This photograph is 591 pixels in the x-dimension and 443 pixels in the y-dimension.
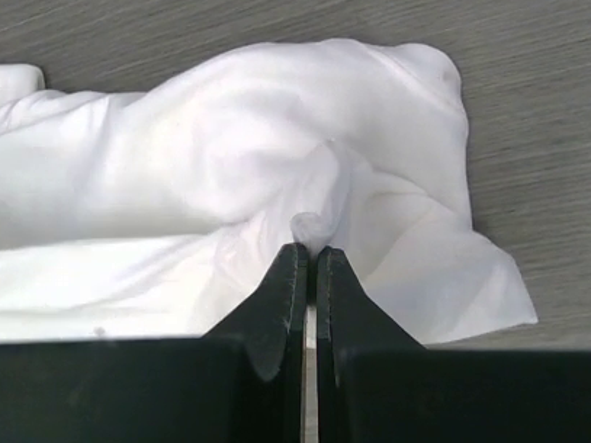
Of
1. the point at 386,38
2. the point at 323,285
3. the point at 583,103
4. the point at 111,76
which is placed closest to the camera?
the point at 323,285

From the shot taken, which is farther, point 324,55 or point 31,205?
point 31,205

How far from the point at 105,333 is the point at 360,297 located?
0.840 feet

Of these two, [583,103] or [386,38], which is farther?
[386,38]

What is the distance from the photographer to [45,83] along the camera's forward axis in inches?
15.45

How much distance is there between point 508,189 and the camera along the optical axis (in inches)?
11.50

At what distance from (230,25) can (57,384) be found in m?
0.33

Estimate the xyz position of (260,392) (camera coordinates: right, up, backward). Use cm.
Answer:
(-0.3, -1.4, -4.7)

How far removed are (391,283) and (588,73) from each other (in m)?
0.15

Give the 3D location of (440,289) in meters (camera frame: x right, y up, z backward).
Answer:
(0.065, -0.031, -0.254)

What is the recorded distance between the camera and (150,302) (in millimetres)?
318

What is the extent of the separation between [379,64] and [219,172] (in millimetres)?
102

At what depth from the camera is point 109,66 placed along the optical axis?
1.224ft

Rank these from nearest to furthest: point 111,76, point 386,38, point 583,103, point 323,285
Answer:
point 323,285
point 583,103
point 386,38
point 111,76

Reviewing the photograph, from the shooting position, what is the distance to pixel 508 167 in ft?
0.95

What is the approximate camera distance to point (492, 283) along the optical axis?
0.26 m

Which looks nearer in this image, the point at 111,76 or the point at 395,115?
the point at 395,115

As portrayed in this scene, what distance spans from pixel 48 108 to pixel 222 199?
0.14m

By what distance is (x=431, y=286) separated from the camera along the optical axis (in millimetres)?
253

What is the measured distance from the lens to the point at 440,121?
11.23 inches

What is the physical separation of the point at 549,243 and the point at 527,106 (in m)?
0.07

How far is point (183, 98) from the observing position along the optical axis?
0.31 m

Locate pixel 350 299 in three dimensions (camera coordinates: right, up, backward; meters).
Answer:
(0.010, -0.014, -0.104)
